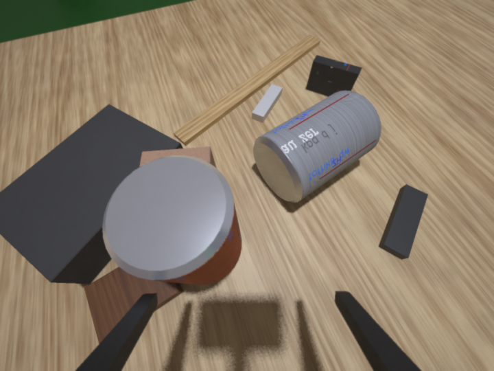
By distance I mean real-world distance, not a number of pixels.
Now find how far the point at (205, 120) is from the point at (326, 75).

171mm

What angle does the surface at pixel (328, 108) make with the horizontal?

16°

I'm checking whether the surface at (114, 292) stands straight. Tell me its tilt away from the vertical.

90°

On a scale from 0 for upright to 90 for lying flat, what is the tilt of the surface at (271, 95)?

90°

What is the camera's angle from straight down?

26°

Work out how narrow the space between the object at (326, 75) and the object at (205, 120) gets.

45mm

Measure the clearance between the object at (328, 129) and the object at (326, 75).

58mm

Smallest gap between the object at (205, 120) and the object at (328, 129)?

87mm

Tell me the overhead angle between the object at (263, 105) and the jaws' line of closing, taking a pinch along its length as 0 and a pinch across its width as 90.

61°

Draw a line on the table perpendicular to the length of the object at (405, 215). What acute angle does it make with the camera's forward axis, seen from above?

57°

